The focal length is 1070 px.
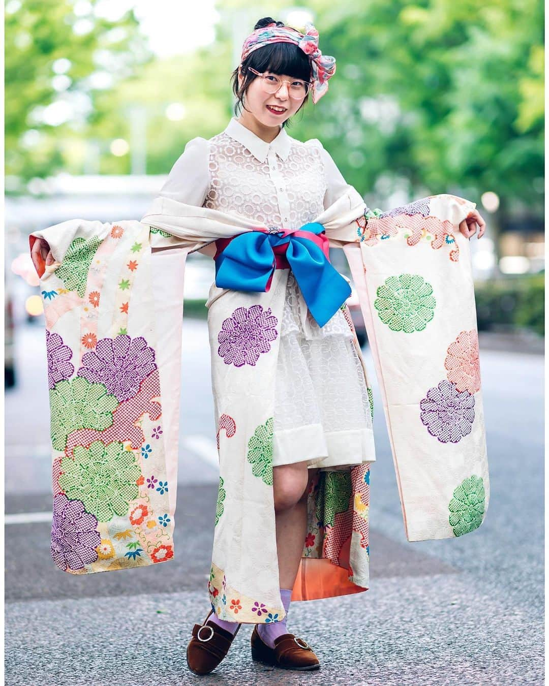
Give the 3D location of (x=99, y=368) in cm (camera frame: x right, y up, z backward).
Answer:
(-55, -8, -337)

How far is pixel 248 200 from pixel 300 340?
470mm

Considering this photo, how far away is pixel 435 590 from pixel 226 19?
29.7 metres

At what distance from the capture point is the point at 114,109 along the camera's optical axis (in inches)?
918

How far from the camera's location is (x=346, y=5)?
25922 millimetres

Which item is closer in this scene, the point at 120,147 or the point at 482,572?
the point at 482,572

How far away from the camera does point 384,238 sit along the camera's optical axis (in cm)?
356

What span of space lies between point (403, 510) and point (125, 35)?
1612 centimetres

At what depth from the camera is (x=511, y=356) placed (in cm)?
1873

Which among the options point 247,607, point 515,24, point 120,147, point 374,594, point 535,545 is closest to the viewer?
point 247,607

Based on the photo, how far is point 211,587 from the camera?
10.9 ft

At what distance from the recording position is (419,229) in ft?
11.7

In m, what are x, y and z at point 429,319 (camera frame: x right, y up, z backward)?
(0.50, 0.08, -3.50)

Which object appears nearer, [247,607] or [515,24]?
[247,607]

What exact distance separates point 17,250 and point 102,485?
1611 inches

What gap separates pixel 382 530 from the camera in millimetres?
5715

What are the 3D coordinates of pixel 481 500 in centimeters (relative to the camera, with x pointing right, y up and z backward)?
(68, -51, -351)

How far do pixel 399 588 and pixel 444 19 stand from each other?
1750 cm

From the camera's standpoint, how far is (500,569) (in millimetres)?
4746

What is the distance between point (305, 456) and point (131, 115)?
1714 inches

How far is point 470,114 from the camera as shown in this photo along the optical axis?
21875 mm

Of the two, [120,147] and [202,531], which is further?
[120,147]

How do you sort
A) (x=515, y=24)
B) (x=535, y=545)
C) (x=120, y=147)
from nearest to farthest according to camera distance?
(x=535, y=545), (x=515, y=24), (x=120, y=147)
